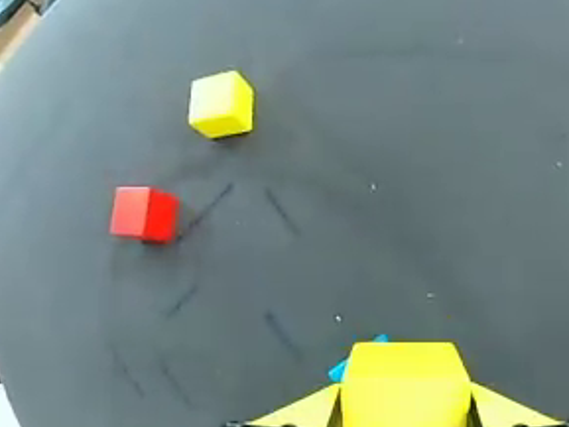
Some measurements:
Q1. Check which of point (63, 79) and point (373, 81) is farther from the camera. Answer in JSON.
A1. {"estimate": "point (63, 79)"}

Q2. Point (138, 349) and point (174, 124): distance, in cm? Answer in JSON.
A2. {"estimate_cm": 15.7}

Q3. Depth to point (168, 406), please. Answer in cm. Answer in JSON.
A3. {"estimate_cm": 25.4}

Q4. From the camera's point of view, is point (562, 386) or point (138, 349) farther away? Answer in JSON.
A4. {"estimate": "point (138, 349)"}

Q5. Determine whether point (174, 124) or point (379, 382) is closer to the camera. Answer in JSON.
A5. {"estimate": "point (379, 382)"}

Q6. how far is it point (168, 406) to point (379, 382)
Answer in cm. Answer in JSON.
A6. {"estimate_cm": 20.9}

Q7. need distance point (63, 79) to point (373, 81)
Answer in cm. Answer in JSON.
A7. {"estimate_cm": 30.4}

